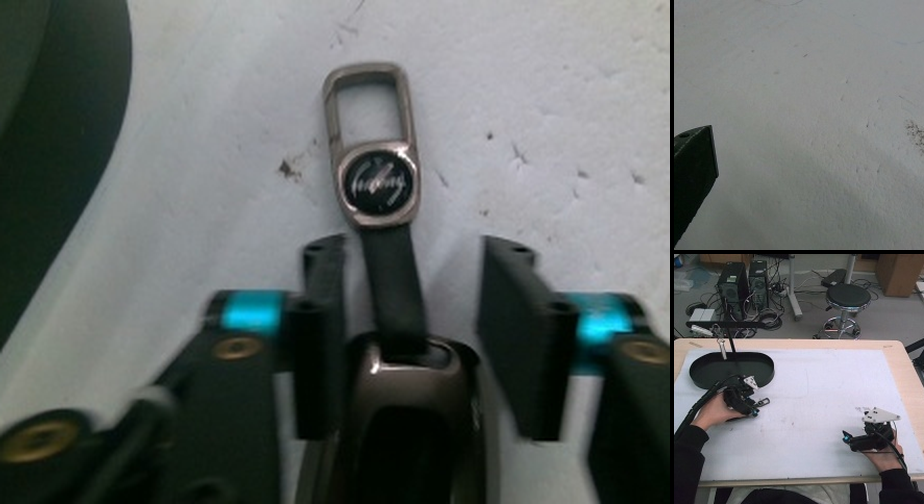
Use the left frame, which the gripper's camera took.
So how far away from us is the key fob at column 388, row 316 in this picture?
Approx. 9.3 cm
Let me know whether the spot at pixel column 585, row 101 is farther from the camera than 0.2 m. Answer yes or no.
No
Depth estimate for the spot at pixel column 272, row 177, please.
Approx. 11.7 cm
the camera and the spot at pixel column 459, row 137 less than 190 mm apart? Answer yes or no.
Yes
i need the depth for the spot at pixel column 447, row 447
Approx. 7.7 cm
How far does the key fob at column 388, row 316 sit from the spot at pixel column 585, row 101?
Approx. 7.8 cm
